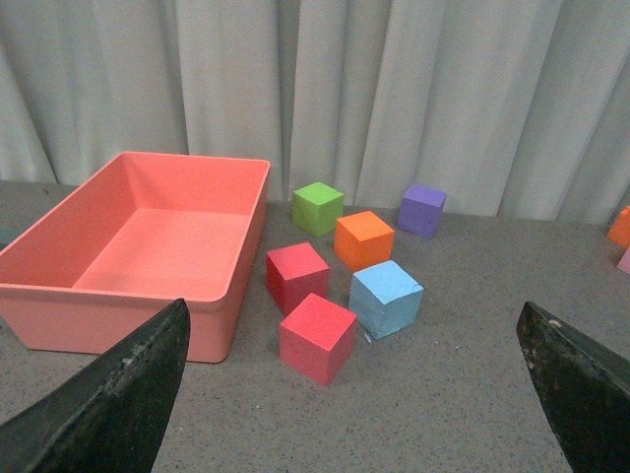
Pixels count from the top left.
* **range to the orange cube at <364, 238> from gripper tips:** 435 mm
